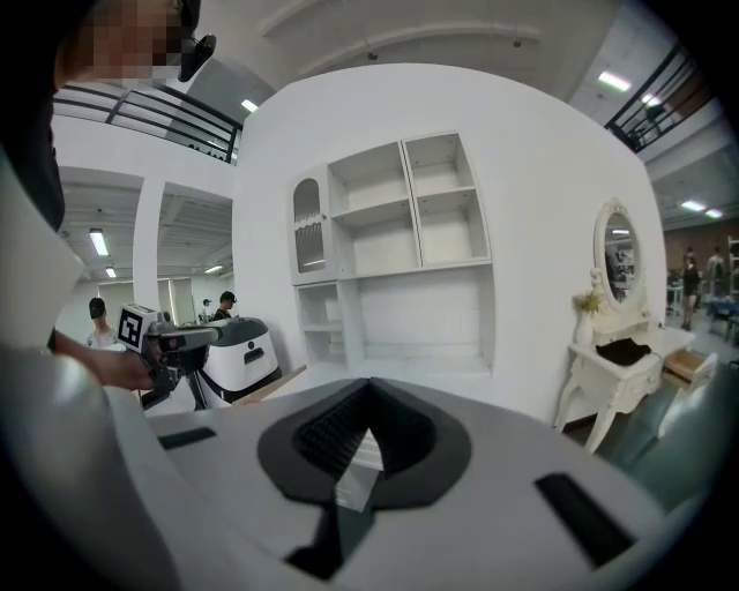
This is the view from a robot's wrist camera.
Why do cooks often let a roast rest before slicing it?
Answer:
Resting helps the meat keep more of its juices when it is cut.
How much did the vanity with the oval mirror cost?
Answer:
Can't tell from the photo.
In this picture, how far from the camera is the spot at pixel (x=387, y=148), in cm?
Answer:
70.8 cm
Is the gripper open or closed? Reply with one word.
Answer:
Closed
How far off is the spot at pixel (x=392, y=169) from whoever took this picture, in cm?
Answer:
88.6 cm
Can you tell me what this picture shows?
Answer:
It is a fisheye view past a gripper toward a white wall with an empty white shelving unit and an ornate white vanity, with people in the background of a large indoor space.
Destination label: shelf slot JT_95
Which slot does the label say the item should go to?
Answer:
The label says it should go to slot JT_95.
Is the separation between the desk at (x=393, y=336) and the camera under 200 cm?
Answer:
Yes
